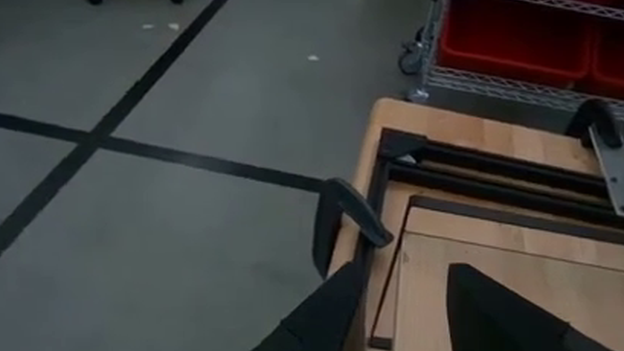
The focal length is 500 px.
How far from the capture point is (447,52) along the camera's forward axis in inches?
71.05

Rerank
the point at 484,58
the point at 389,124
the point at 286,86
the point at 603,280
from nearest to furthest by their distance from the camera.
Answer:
the point at 603,280 → the point at 389,124 → the point at 484,58 → the point at 286,86

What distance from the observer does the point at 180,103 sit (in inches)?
80.50

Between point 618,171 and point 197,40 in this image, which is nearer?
point 618,171

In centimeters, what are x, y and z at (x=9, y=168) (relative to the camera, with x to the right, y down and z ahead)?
(-97.1, -1.9, 169.4)

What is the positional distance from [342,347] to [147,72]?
2.27 m

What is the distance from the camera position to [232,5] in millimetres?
2744

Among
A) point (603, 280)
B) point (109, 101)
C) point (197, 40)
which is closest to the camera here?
point (603, 280)

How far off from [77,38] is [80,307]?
145.8cm

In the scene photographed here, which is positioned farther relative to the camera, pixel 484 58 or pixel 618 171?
pixel 484 58

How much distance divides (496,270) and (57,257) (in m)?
1.41

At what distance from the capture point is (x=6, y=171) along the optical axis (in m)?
1.68

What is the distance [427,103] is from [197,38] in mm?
1150

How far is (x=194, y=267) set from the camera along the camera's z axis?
1450 millimetres

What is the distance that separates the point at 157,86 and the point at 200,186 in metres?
0.64

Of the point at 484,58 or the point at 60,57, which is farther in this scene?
the point at 60,57

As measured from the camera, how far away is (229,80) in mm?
2202

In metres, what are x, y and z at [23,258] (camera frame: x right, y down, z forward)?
(-0.794, 0.233, 1.435)

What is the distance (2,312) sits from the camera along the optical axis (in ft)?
4.29

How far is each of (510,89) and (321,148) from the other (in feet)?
2.49

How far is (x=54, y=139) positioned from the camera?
1822 mm

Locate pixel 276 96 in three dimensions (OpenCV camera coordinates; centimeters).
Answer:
(-14.2, -32.9, 213.3)

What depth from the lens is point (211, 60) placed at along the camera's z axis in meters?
2.31
